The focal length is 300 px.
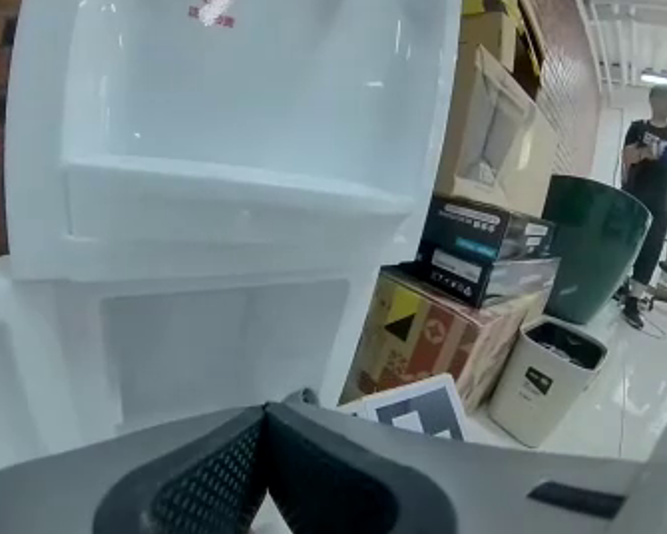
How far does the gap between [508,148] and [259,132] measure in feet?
1.62

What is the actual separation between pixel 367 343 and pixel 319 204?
1.504 feet

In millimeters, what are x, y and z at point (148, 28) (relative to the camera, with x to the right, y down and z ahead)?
(-86, -119, 104)

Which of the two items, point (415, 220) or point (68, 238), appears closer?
point (68, 238)

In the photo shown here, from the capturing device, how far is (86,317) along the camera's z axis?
5.74 inches

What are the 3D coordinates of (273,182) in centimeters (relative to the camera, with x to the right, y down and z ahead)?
(-2.6, -3.7, 12.7)

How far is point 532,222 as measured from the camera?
51.0 centimetres

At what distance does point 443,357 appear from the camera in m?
0.47

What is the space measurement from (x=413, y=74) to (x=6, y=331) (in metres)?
0.32

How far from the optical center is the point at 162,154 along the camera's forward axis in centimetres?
13.5

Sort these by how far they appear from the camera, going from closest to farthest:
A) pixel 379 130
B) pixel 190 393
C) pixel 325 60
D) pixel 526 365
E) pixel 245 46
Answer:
pixel 245 46, pixel 325 60, pixel 379 130, pixel 190 393, pixel 526 365

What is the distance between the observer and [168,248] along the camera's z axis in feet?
0.42

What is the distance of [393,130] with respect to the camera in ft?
0.74

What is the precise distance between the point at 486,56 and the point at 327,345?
17.49 inches

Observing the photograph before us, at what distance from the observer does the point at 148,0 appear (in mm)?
97

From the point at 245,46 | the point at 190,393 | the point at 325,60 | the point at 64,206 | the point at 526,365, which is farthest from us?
the point at 526,365

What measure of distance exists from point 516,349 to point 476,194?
15.81 inches

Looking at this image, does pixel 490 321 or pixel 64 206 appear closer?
pixel 64 206

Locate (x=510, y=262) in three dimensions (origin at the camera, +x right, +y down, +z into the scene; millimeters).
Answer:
(297, -5, 487)

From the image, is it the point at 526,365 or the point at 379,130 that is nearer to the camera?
the point at 379,130

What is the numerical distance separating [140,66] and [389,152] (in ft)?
0.61

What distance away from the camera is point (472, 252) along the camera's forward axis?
0.46 m

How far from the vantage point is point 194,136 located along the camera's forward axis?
0.470 ft
